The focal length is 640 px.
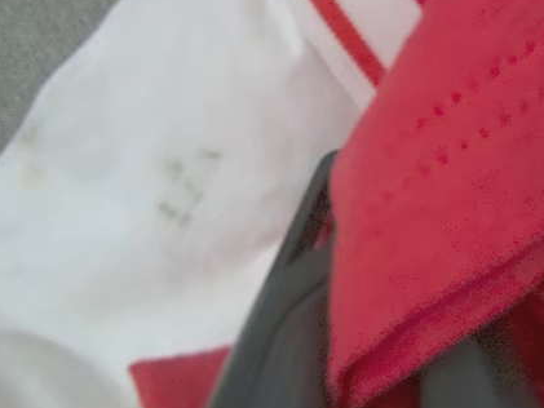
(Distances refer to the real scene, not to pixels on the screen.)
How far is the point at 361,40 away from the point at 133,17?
40 mm

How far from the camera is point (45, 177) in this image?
0.118 metres

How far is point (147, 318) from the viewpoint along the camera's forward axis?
0.370 ft

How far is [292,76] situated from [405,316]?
4.7 cm

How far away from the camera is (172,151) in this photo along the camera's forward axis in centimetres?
10.8

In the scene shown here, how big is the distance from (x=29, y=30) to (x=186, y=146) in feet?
0.236

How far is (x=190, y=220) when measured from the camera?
10.8cm

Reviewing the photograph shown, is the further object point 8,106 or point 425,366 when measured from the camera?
point 8,106

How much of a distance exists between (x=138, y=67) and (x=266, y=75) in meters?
0.022

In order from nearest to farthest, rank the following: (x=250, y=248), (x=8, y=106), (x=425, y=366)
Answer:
(x=425, y=366) < (x=250, y=248) < (x=8, y=106)

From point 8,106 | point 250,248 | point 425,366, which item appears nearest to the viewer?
point 425,366

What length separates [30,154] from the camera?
0.118 metres

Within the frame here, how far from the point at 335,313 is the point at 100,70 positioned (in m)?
0.063

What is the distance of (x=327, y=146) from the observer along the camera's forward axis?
101mm

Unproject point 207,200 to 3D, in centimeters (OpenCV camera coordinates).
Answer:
(-1.0, -0.1, 10.6)

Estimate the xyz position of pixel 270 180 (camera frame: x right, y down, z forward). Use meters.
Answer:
(0.000, -0.004, 0.103)

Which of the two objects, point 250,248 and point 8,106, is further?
point 8,106

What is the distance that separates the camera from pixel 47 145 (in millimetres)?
116

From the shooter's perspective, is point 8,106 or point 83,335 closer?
point 83,335

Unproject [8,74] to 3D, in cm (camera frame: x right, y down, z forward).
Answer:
(-6.3, -3.2, 15.8)

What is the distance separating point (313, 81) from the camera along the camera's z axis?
0.100 m

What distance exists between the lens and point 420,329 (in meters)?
0.069

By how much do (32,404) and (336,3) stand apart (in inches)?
3.28
